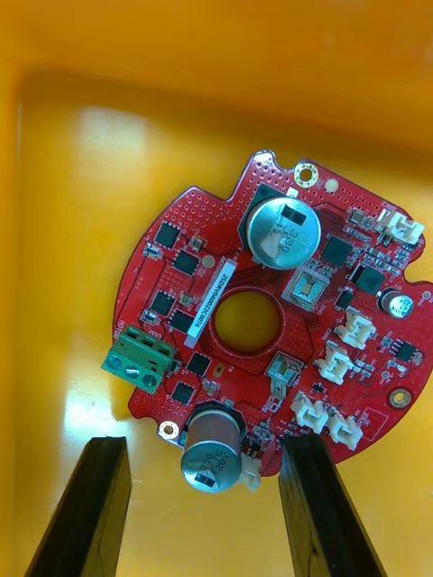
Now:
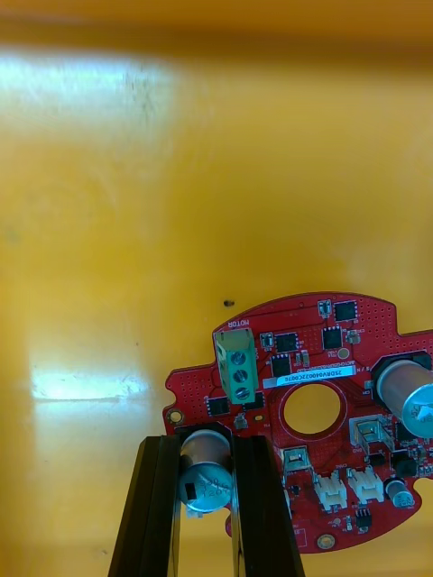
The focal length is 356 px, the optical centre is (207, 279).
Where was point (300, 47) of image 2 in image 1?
out of view
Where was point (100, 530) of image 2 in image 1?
out of view
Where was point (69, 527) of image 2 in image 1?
out of view
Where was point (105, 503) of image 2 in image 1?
out of view
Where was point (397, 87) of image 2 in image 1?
out of view
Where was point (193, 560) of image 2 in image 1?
out of view
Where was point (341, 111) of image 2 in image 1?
out of view
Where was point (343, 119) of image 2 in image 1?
out of view
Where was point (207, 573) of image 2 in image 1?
out of view
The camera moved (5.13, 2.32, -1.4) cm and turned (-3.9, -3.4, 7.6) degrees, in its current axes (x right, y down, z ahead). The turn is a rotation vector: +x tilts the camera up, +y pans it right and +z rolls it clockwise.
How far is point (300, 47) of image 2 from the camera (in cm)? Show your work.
Match in image 1: out of view, so can't triangulate
Depth: about 10.7 cm
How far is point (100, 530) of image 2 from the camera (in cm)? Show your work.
Match in image 1: out of view, so can't triangulate
Depth: about 17.7 cm
